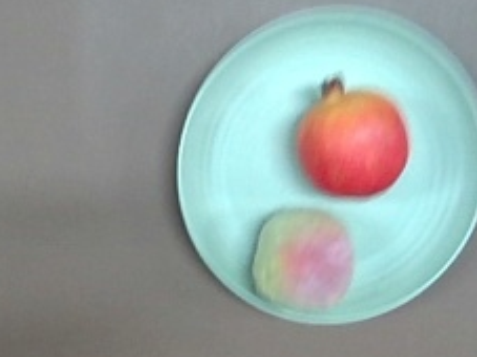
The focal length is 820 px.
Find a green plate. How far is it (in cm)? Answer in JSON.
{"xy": [242, 175], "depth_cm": 61.0}
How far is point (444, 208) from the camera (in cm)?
60.7
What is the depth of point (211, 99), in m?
0.589
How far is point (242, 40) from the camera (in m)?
0.596
